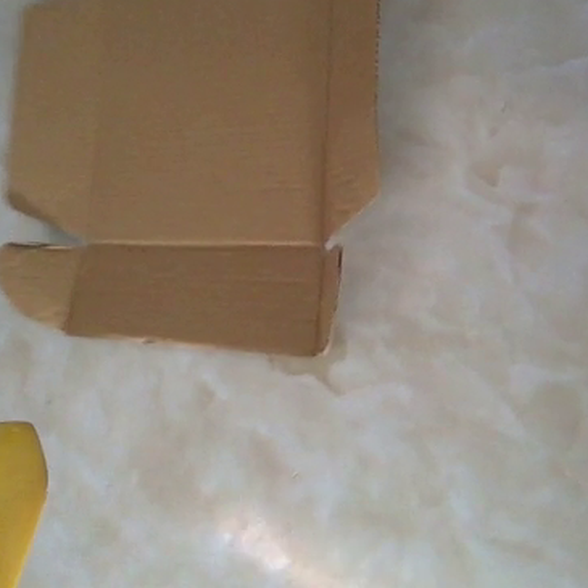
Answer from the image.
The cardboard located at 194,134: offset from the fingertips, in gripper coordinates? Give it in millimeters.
77 mm to the left, then 33 mm down, then 244 mm forward.

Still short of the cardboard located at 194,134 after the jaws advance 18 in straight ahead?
No.

